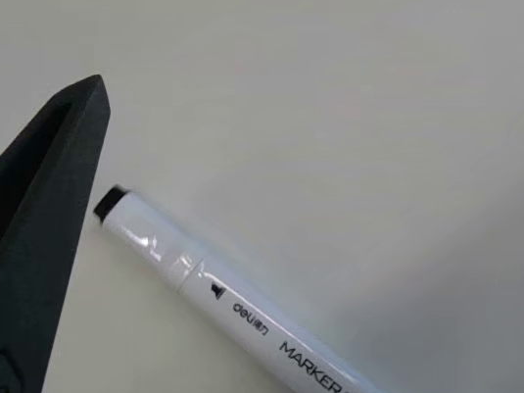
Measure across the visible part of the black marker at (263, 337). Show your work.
Actual size ≈ 1.4 cm
Endpoints: (250, 354), (282, 314)
Size in the image = √((282 − 250)² + (354 − 314)²) = 51 px
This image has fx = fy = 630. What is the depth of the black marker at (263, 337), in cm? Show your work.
Depth = focal length × actual size ÷ size in the image = 630 × 1.4 ÷ 51 = 17.3 cm
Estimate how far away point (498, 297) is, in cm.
19.3
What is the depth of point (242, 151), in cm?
20.7
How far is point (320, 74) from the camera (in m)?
0.214
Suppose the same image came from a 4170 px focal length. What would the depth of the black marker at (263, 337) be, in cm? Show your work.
Depth = focal length × actual size ÷ size in the image = 4170 × 1.4 ÷ 51 = 114.5 cm
